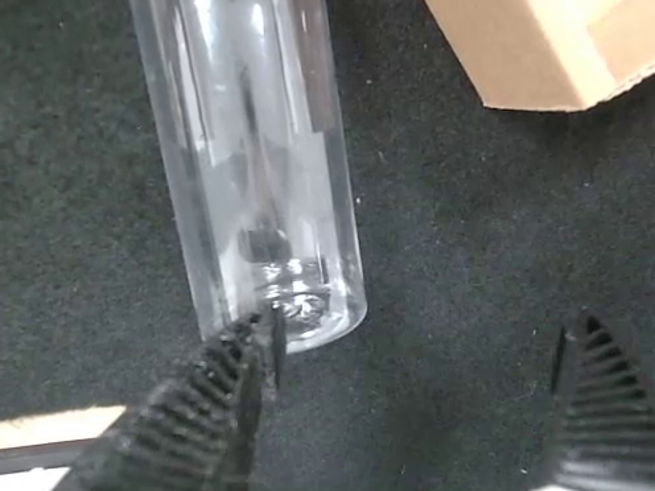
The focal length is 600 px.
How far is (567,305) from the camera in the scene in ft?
0.621

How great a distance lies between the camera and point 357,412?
18.9 centimetres

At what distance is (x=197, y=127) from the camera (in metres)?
0.133

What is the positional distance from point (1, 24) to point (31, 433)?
0.113 meters

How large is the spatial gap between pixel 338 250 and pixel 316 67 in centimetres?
4.1

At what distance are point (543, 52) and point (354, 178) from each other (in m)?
0.067

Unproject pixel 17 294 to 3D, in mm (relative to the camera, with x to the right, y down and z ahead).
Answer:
(-86, 14, 168)

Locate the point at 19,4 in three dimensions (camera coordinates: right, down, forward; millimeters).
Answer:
(-77, -60, 151)

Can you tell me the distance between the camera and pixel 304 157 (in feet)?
0.439

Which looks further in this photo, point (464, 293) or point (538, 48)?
point (464, 293)

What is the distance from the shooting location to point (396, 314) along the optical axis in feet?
0.600

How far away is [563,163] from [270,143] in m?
0.096

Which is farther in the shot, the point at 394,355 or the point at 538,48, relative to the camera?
the point at 394,355

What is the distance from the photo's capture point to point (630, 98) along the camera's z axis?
177 millimetres

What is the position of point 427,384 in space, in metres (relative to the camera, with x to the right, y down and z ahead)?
(0.032, 0.044, 0.190)

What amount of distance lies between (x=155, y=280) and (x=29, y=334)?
38mm

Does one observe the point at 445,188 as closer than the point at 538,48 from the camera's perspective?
No

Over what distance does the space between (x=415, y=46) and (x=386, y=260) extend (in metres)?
0.061

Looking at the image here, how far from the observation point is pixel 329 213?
13.8cm

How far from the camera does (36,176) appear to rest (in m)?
0.161

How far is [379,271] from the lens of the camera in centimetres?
17.9
